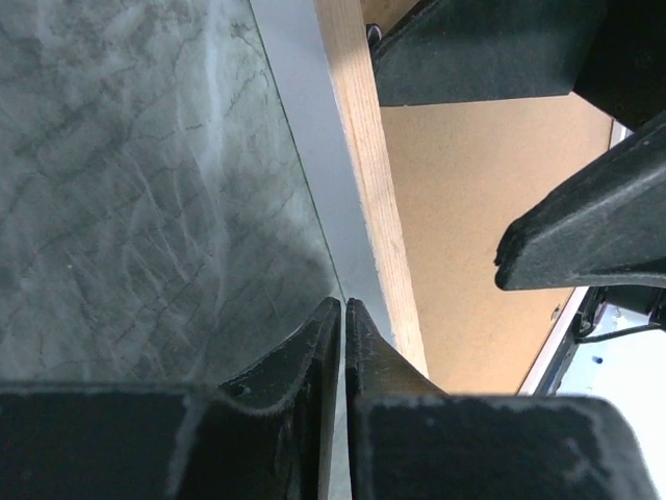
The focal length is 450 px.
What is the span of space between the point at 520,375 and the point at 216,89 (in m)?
0.375

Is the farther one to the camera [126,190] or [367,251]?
[367,251]

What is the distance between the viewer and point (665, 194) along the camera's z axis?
0.205 ft

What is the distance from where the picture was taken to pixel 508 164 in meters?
0.242

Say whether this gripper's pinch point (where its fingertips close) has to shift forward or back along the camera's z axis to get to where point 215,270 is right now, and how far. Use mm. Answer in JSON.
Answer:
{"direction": "back", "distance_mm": 30}

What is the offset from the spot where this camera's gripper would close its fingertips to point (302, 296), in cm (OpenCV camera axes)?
(-1.3, -0.3, -0.2)

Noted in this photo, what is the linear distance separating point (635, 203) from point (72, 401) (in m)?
0.071

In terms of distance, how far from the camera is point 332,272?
0.156 m

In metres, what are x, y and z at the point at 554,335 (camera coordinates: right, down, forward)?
(0.218, 0.084, 0.426)

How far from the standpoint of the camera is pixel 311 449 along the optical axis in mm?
75

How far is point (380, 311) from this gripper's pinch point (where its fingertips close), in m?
0.014

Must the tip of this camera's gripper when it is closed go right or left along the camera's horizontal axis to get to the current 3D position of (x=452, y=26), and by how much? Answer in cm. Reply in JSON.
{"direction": "right", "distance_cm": 2.7}

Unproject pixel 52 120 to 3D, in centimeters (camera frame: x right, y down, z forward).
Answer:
(-5.0, -2.3, 8.3)

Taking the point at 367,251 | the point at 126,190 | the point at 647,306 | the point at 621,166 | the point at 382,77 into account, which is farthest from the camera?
the point at 647,306

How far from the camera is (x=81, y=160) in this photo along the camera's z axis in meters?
0.088

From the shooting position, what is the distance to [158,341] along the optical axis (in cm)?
11.2

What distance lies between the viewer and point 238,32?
0.105 meters

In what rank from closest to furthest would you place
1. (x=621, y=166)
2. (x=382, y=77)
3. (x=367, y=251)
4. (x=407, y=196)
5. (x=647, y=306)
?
1. (x=621, y=166)
2. (x=382, y=77)
3. (x=367, y=251)
4. (x=407, y=196)
5. (x=647, y=306)

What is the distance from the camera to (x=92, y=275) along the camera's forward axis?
0.315 feet

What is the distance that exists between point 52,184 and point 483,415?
8.6cm

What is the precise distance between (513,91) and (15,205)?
129mm

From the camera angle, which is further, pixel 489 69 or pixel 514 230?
pixel 489 69

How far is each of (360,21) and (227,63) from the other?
0.106ft

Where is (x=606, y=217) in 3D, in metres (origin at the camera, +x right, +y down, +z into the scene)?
(0.040, -0.005, 0.063)

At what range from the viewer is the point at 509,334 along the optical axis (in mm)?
332

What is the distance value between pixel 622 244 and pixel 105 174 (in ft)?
0.314

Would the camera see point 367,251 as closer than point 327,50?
No
